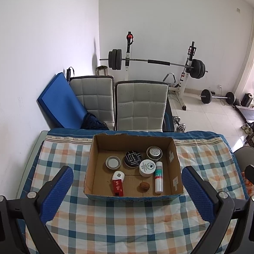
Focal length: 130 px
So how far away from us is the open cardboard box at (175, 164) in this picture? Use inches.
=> Depth: 18.6 in.
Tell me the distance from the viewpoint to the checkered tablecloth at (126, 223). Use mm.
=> Estimated at 379 mm.
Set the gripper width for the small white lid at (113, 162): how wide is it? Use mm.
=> About 62 mm across.
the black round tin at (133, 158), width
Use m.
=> About 0.072 m.
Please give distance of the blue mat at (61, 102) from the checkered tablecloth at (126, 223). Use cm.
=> Around 78.1 cm.
